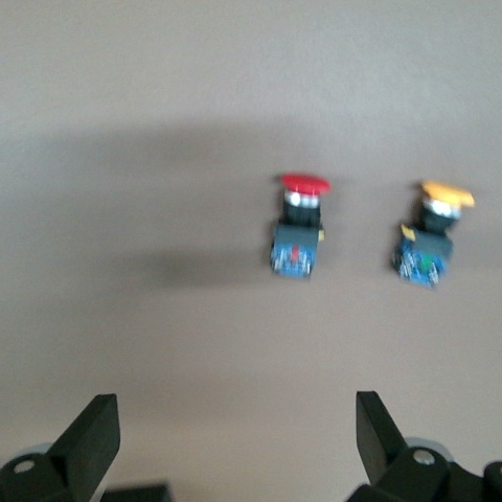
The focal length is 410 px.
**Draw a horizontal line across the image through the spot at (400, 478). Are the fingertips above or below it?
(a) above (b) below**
a

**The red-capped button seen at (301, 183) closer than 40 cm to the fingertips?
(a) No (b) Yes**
b

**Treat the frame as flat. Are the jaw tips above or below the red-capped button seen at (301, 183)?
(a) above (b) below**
b

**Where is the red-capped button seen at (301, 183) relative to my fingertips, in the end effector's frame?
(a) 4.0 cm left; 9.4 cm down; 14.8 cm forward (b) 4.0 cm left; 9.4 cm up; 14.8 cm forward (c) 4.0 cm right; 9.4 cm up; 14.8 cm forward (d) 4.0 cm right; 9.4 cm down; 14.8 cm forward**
c

